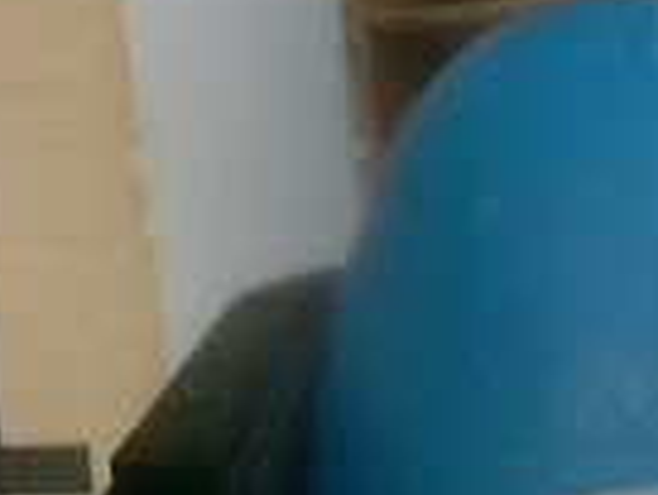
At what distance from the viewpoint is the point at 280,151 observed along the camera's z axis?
0.399 meters

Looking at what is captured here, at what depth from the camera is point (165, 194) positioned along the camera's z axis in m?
0.414

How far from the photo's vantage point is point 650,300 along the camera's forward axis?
7.4 centimetres

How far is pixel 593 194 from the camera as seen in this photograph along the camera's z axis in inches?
3.13

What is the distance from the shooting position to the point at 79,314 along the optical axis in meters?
0.436

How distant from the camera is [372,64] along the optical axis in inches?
8.67

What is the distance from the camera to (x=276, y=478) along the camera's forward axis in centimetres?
8.2

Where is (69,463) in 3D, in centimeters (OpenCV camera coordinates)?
(-10.2, 8.8, 44.4)

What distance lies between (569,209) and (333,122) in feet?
1.037

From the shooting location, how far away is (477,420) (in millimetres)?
76

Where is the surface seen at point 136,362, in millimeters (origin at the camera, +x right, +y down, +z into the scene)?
(-74, 46, 431)

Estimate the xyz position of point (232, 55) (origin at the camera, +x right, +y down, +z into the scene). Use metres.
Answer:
(-0.034, -0.071, 0.402)

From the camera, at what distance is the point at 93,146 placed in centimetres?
42.7

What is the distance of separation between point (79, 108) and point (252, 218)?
0.083 m

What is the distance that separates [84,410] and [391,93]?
260mm
